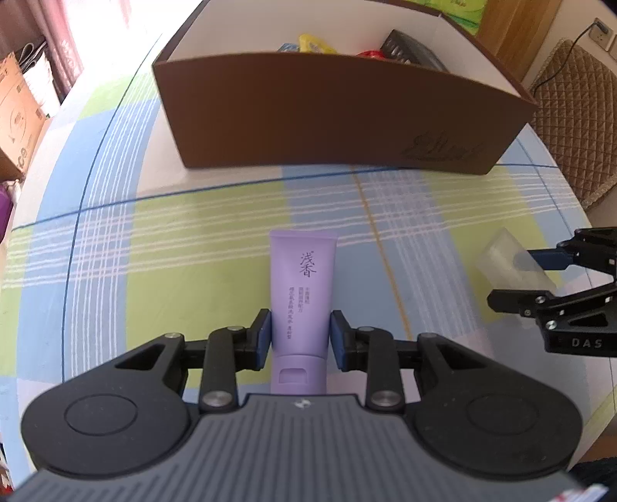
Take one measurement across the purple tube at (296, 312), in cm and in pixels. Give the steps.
Real span ≈ 3.1 cm
Endpoints: (271, 312), (330, 312)
Span in the image = 330 - 271 = 59 px
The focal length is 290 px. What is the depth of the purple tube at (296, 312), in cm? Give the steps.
Distance = focal length * real span / span in the image = 290 * 3.1 / 59 = 15.2 cm
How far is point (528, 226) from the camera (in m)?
0.265
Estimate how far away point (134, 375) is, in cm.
6.3
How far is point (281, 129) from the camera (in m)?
0.227
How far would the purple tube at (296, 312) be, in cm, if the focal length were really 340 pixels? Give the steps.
Distance = focal length * real span / span in the image = 340 * 3.1 / 59 = 17.9 cm
